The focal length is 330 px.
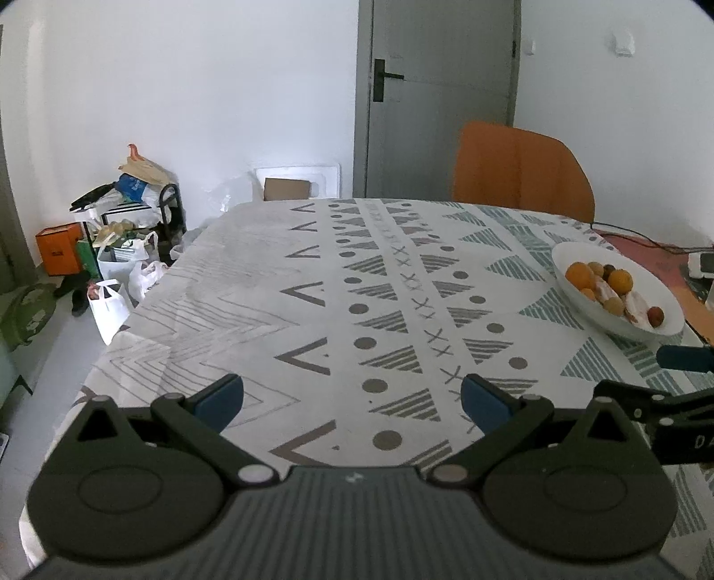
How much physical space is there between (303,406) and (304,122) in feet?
5.368

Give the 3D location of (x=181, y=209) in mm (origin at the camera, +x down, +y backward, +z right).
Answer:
(-516, -1697, -999)

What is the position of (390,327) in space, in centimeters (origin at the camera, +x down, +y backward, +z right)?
(2.6, -29.3, 3.2)

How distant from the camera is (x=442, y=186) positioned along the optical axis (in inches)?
68.17

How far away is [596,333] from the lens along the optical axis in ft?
0.938

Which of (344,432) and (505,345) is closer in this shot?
(344,432)

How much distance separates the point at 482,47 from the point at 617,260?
160.4cm

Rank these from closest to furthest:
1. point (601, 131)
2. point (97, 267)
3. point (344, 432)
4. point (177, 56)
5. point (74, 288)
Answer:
point (344, 432), point (601, 131), point (177, 56), point (97, 267), point (74, 288)

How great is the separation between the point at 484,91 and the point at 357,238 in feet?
5.248

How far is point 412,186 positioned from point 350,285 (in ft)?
5.061

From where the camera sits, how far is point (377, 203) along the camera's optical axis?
0.563 meters

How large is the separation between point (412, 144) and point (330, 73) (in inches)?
22.54

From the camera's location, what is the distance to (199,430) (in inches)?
2.86

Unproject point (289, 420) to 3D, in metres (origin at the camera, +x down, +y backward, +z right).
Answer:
(0.081, -0.207, -0.043)

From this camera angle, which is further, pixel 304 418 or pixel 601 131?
pixel 601 131

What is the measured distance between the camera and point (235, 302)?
0.310 m

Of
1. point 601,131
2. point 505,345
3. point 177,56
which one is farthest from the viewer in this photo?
point 177,56

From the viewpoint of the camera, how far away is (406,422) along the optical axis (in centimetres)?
21.0

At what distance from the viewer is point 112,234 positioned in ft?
4.706

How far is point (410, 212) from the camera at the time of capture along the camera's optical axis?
52.5 centimetres

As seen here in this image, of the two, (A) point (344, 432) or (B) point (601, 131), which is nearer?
(A) point (344, 432)

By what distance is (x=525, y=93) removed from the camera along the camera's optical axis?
1.343 metres

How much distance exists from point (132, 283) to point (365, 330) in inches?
58.71
